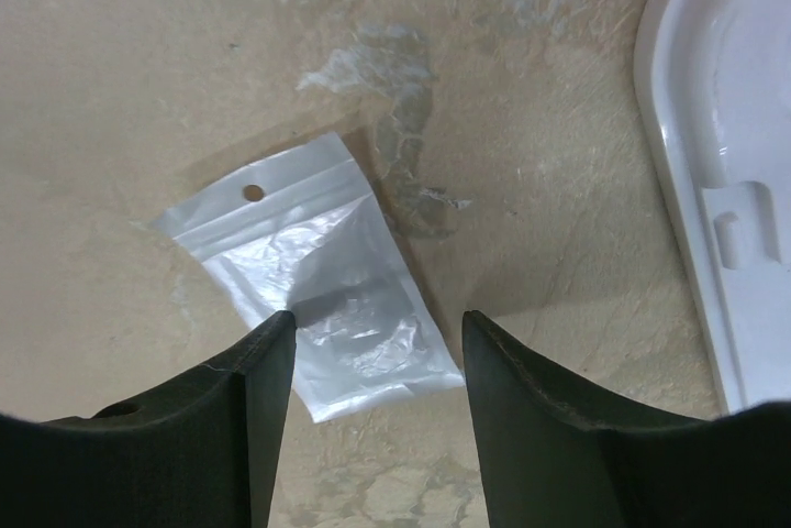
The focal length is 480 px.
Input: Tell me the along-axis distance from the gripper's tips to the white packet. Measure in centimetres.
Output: 1.2
